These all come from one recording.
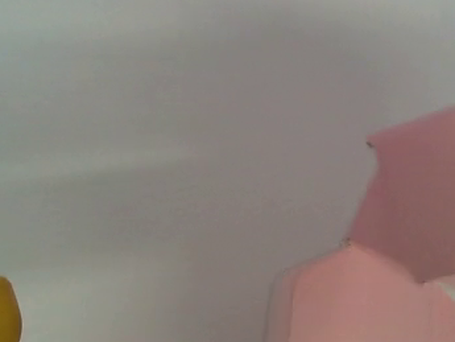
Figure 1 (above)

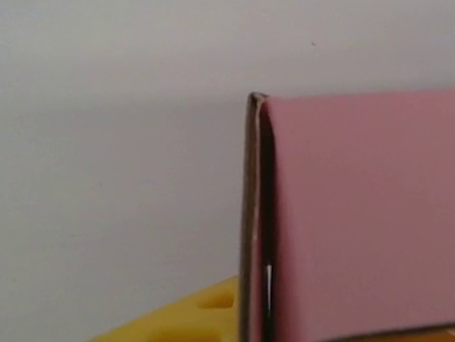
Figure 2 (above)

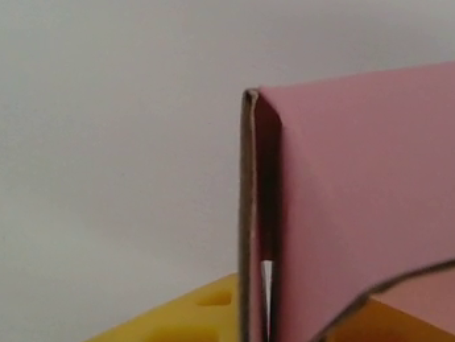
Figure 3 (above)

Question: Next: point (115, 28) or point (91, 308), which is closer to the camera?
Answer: Point (91, 308)

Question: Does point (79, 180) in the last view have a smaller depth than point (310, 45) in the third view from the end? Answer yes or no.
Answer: Yes

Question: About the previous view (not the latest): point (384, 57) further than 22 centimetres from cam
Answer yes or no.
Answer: Yes

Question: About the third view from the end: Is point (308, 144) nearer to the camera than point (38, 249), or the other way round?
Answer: Point (38, 249)

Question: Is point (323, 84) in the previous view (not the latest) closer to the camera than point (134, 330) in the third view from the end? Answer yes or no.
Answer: No

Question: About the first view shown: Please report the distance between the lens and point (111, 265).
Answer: 23.5 centimetres

